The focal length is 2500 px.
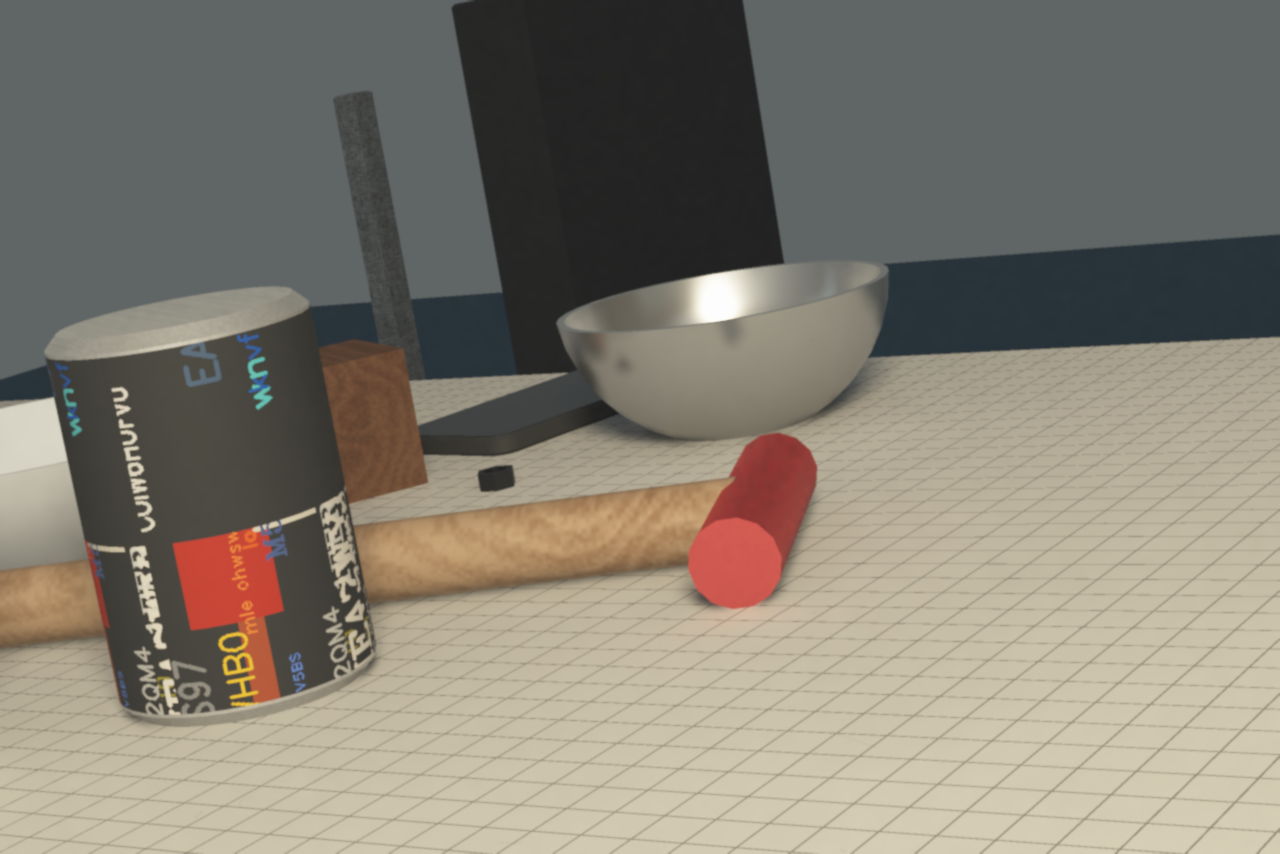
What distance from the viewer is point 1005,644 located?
2.091ft

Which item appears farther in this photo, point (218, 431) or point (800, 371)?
point (800, 371)

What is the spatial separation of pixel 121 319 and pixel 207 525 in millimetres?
70

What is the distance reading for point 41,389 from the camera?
6.215 metres

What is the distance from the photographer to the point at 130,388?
0.664 metres

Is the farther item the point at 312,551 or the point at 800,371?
the point at 800,371

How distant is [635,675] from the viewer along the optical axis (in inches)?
26.19

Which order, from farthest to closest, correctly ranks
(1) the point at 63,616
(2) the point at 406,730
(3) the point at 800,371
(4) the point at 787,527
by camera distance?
(3) the point at 800,371, (1) the point at 63,616, (4) the point at 787,527, (2) the point at 406,730

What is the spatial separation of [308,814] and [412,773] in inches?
1.18

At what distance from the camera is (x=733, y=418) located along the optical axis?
929mm

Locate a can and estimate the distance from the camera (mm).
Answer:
(213,505), 670 mm

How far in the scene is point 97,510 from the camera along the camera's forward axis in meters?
0.681

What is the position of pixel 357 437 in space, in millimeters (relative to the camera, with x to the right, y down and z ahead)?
(-107, 4, 947)

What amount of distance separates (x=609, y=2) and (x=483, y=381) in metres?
2.204

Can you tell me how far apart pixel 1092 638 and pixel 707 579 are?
0.126 m

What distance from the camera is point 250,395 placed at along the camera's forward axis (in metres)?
0.671

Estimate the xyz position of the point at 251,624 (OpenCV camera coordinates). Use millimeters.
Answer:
(-105, 53, 677)

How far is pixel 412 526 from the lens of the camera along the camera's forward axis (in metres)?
0.776

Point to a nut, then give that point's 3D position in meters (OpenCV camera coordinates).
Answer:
[496, 478], at (-0.053, 0.019, 0.924)
